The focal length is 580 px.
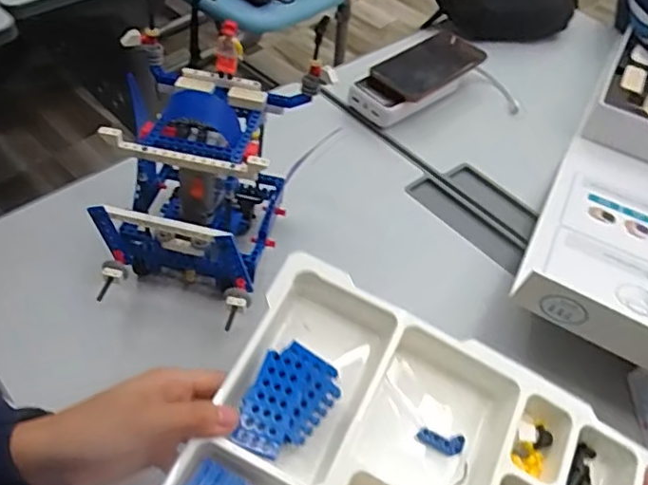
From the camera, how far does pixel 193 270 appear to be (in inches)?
20.89

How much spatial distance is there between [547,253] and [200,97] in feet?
1.135

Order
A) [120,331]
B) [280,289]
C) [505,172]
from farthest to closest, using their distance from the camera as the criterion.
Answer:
[505,172]
[120,331]
[280,289]

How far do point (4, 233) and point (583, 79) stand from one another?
2.561 feet

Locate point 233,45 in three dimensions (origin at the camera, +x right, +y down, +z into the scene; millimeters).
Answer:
(-79, -167, 493)

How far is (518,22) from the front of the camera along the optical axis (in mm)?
900

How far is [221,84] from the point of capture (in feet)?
1.675

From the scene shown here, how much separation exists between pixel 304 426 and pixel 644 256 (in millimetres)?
401

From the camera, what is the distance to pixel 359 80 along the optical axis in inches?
28.34

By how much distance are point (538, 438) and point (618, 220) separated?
1.030 ft

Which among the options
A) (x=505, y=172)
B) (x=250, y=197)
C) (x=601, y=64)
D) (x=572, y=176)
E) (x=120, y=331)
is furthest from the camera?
(x=601, y=64)

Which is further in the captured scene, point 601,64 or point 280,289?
point 601,64

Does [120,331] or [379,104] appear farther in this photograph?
[379,104]

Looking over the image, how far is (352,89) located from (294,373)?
42.5 cm

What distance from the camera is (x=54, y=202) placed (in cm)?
57.3

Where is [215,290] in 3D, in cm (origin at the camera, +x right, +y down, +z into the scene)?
(-10.5, 4.6, 53.7)

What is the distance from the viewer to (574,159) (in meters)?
0.718

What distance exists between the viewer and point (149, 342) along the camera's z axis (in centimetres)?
51.2

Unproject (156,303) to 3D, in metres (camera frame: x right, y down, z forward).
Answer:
(-0.159, 0.057, 0.526)

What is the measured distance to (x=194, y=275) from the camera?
21.02 inches

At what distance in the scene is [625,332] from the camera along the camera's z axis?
46.3 cm

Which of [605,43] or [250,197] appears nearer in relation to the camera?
[250,197]

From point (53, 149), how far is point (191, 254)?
1161 mm
